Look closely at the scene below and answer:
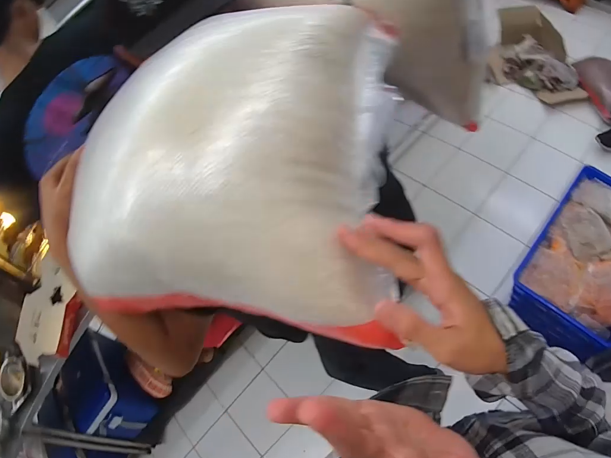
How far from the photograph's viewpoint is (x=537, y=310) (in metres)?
0.999

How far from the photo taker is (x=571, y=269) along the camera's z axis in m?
0.924

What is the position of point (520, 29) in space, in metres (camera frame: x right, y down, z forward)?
(1.361, -1.390, 1.870)

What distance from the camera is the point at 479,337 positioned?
23.4 centimetres

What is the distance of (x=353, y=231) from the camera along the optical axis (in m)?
0.289

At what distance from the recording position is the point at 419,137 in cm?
188.7

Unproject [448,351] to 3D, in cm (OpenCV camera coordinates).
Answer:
(9.7, 8.5, 22.9)

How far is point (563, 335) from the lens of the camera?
96.2cm

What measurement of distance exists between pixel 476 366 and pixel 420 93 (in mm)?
521

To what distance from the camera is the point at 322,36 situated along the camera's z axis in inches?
12.69

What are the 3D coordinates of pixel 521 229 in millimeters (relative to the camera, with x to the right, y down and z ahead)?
(997, -9, 1492)

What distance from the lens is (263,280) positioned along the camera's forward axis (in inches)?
11.95

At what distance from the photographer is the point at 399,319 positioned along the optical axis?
23.8 centimetres

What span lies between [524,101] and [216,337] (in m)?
2.022

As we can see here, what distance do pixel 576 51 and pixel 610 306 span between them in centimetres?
180.1
